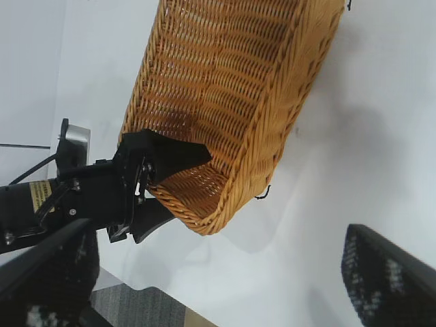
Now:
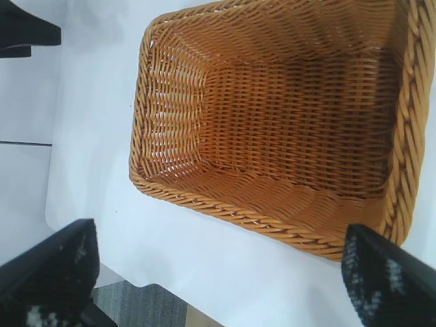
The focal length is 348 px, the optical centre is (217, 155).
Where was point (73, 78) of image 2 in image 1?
[72, 81]
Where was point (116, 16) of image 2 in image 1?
[115, 19]
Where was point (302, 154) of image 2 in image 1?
moved
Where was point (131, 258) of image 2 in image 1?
[129, 261]
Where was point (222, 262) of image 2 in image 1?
[220, 265]
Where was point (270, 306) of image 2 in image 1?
[267, 309]
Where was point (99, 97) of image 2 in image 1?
[98, 100]
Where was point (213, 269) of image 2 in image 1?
[211, 272]
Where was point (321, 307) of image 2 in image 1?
[318, 309]
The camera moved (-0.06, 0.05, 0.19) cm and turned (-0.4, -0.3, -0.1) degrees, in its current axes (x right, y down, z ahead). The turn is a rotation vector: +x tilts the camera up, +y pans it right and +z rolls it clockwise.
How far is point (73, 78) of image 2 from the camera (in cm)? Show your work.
In image 1: (72, 81)
Lens distortion: small
Without the rotation = (72, 81) rotated by (0.4, 0.3, 0.1) degrees = (74, 78)
Parallax in x = 74 - 73 = 1 px, too small to triangulate
Depth by eye ≈ 68.8 cm
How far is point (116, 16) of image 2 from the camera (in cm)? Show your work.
In image 1: (115, 19)
Lens distortion: small
Without the rotation = (115, 19) rotated by (0.4, 0.3, 0.1) degrees = (117, 16)
Parallax in x = 117 - 116 = 1 px, too small to triangulate
Depth by eye ≈ 58.7 cm
